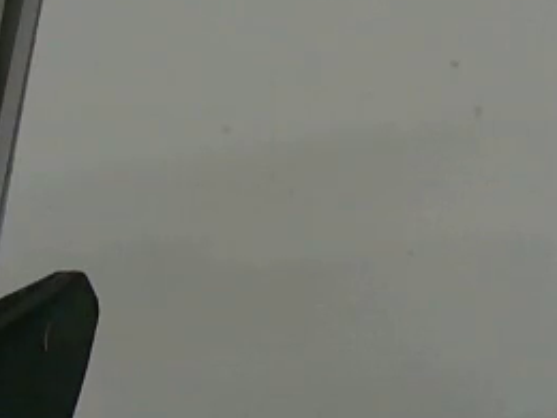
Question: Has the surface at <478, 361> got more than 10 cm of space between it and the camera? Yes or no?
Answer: yes

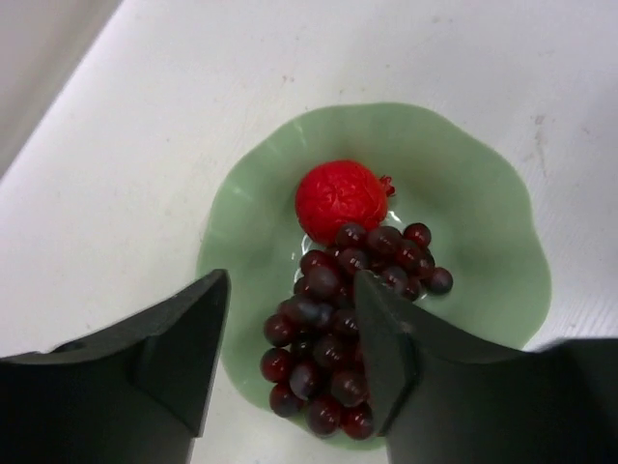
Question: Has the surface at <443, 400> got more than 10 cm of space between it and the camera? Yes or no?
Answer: no

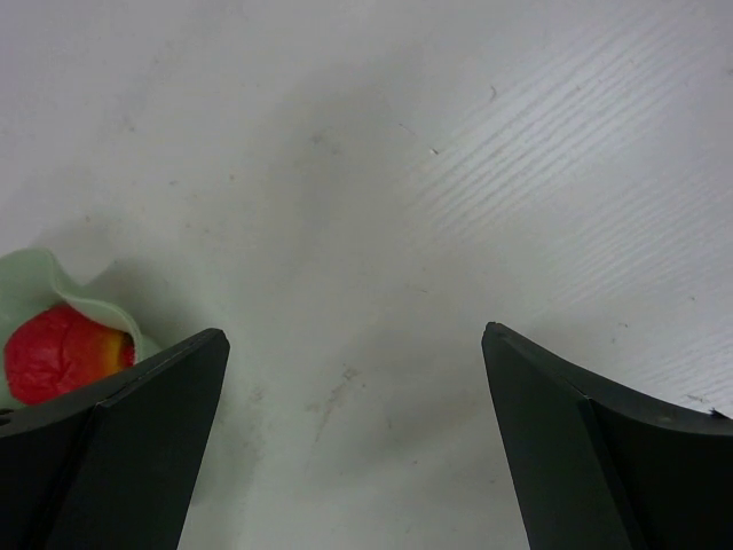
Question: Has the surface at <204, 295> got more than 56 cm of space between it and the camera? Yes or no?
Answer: no

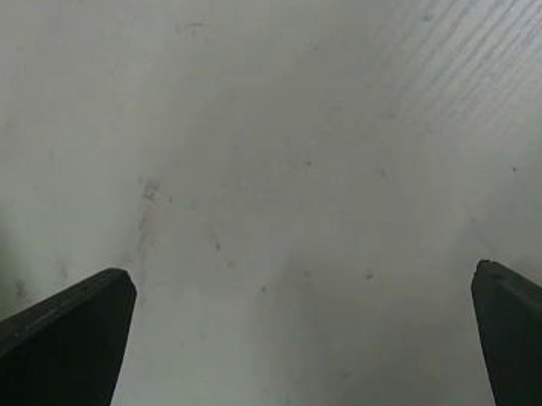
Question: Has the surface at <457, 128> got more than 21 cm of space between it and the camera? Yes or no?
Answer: no

